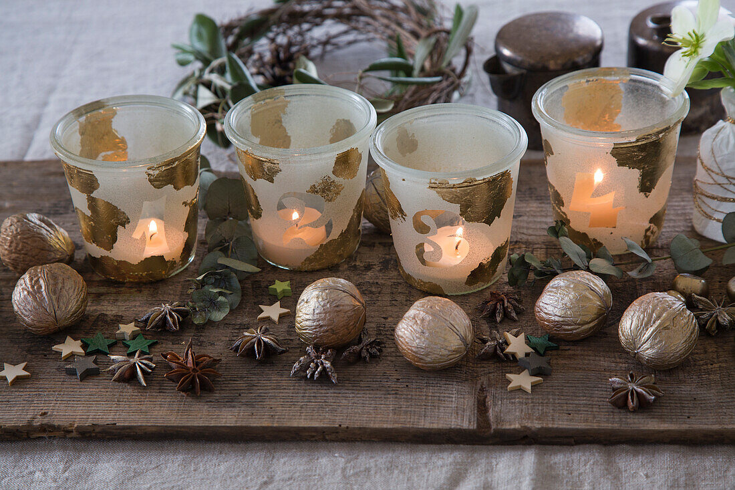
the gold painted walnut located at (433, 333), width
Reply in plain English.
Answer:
Measured across, the gold painted walnut located at (433, 333) comes to 4 centimeters.
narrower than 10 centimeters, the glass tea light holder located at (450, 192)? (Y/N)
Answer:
Y
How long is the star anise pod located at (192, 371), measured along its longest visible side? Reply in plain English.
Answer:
Judging from the image, the star anise pod located at (192, 371) is about 3 centimeters long.
